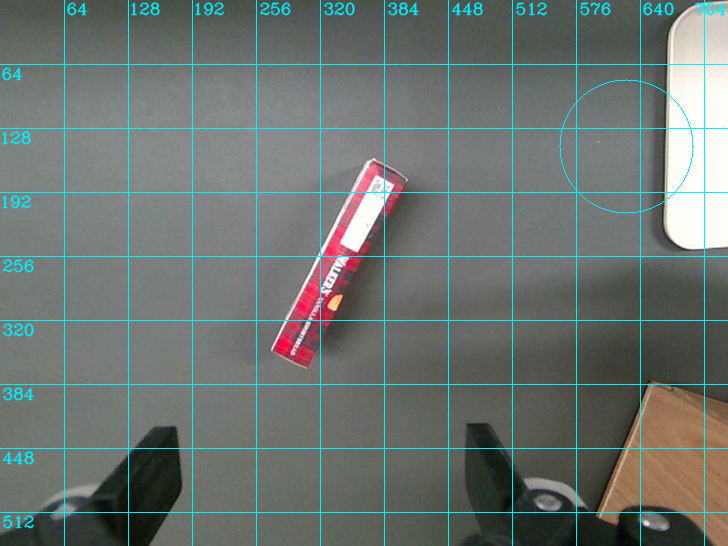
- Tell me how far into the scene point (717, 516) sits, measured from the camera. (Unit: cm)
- 46.5 cm
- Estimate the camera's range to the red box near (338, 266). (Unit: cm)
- 47.5 cm
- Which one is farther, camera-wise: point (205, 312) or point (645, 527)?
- Point (205, 312)
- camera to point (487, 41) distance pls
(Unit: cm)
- 52.2 cm
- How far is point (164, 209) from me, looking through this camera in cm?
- 53.9 cm
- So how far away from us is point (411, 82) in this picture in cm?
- 52.8 cm
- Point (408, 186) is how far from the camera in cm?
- 54.3 cm
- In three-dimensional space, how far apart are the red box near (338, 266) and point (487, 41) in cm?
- 29.1 cm
